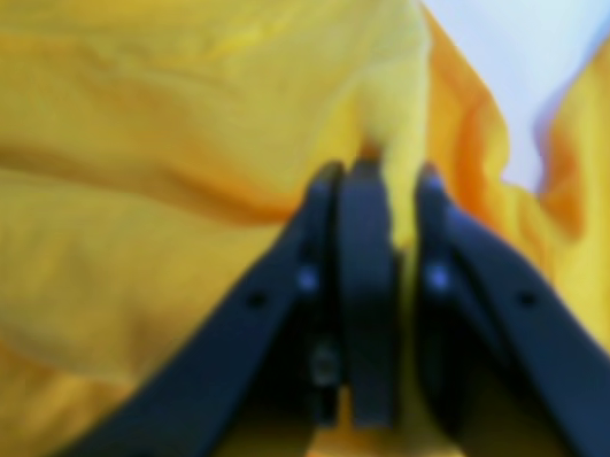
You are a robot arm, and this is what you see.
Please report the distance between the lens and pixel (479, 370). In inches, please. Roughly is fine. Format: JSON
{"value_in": 3}
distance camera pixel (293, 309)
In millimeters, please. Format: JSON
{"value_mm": 85}
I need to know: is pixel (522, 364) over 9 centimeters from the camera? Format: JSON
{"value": false}
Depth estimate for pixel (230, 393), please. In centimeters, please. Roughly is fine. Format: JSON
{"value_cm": 7}
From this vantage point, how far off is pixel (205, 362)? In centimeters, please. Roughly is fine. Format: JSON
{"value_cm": 7}
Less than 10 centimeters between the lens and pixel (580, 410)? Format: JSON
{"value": true}
